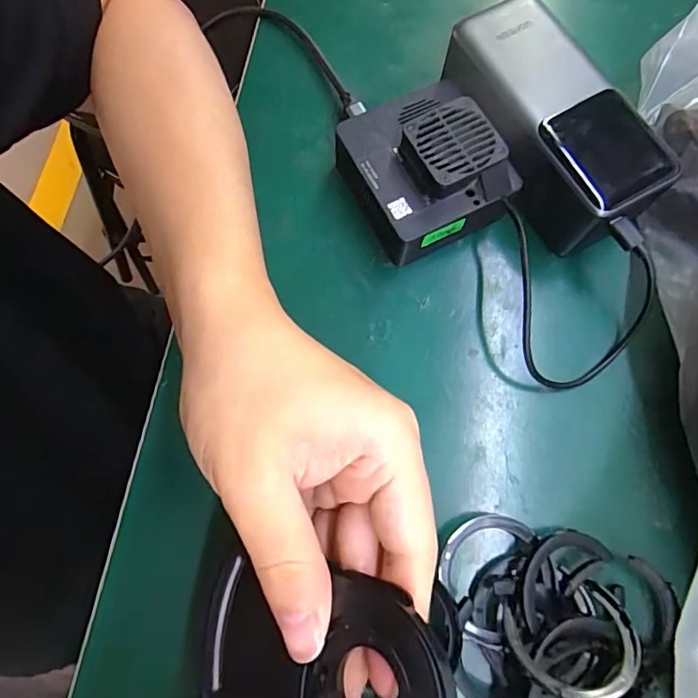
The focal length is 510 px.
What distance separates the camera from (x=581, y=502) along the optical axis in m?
0.247

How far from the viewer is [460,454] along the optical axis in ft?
0.829

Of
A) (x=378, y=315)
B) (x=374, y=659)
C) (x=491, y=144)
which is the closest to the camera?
(x=374, y=659)

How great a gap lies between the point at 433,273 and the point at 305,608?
0.176m

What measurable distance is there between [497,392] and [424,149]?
0.416 feet

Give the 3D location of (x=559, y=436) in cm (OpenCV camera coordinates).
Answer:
(10.4, 4.3, 25.5)

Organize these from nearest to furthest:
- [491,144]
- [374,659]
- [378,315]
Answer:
[374,659]
[491,144]
[378,315]

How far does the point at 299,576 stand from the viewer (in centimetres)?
16.1

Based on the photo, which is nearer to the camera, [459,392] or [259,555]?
[259,555]

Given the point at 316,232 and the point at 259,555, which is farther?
the point at 316,232

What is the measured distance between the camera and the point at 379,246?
280 millimetres

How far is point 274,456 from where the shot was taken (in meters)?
0.160

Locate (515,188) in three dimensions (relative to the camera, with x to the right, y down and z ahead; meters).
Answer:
(0.085, -0.082, 0.253)

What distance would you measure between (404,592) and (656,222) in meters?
0.229

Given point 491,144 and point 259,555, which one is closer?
point 259,555

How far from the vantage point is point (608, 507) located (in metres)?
0.247

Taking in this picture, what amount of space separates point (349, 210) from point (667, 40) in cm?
20.0

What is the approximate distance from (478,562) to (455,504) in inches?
1.03

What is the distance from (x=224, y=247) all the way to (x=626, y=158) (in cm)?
19.4

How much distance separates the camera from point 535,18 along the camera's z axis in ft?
0.843

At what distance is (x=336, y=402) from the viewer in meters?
0.165

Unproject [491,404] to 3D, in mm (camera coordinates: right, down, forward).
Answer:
(72, 27, 258)

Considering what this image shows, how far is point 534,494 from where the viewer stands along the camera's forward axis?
247 mm
